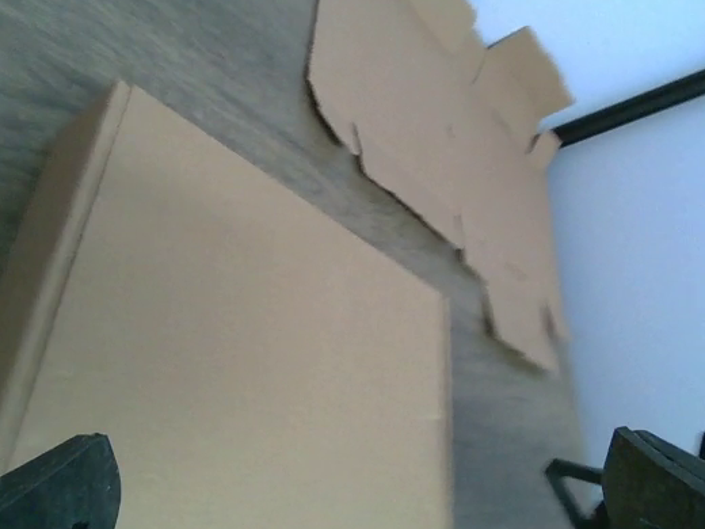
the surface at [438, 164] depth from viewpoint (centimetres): 58.6
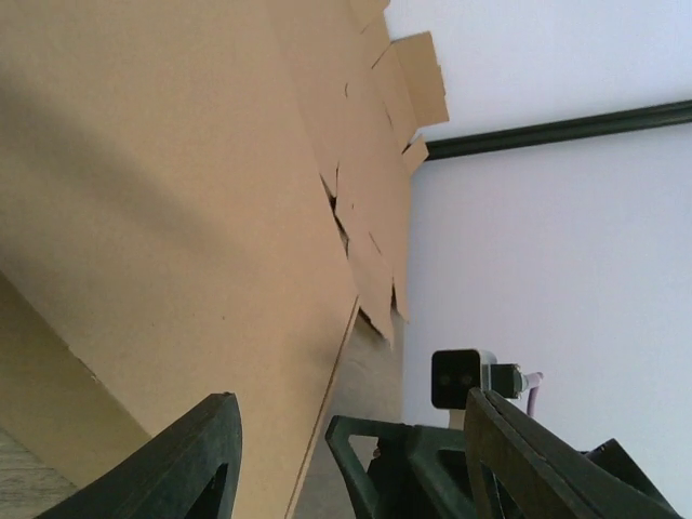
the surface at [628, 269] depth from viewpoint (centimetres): 67.1
